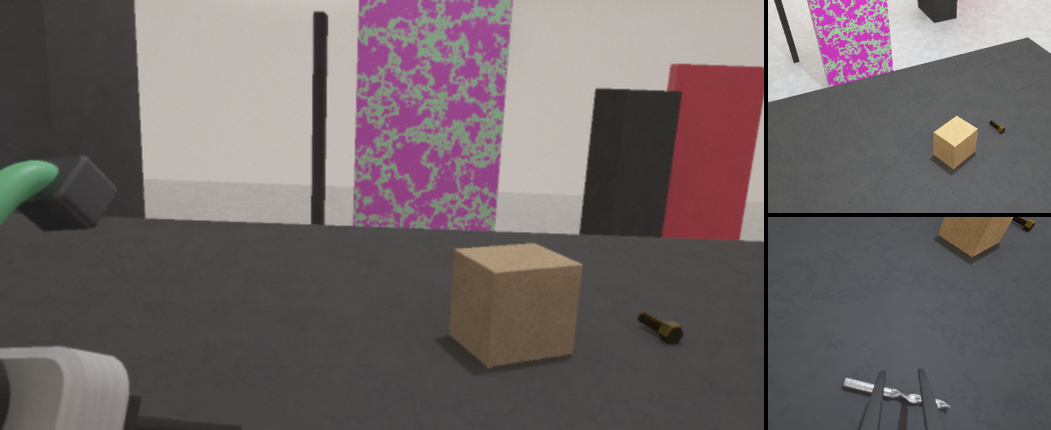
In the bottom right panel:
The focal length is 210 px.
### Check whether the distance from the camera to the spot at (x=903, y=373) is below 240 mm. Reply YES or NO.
YES

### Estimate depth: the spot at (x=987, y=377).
About 195 mm

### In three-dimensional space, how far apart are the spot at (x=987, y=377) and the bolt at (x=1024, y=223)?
About 365 mm

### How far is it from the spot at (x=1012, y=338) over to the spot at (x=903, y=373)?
About 131 mm

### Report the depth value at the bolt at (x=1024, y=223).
About 411 mm

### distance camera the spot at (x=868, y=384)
About 162 mm

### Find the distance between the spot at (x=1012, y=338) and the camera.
About 231 mm

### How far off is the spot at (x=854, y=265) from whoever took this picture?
About 253 mm

